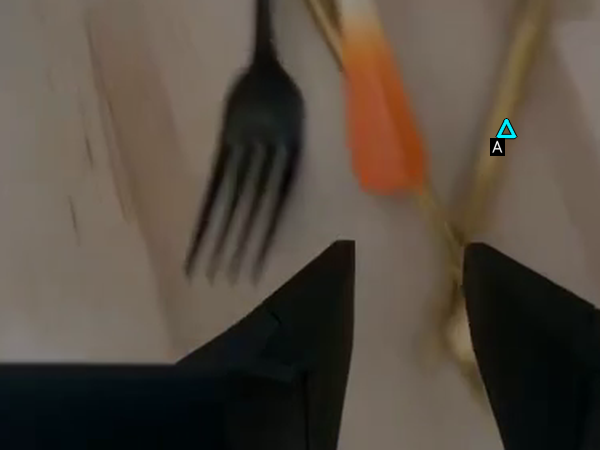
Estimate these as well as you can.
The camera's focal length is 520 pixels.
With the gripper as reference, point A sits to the right.
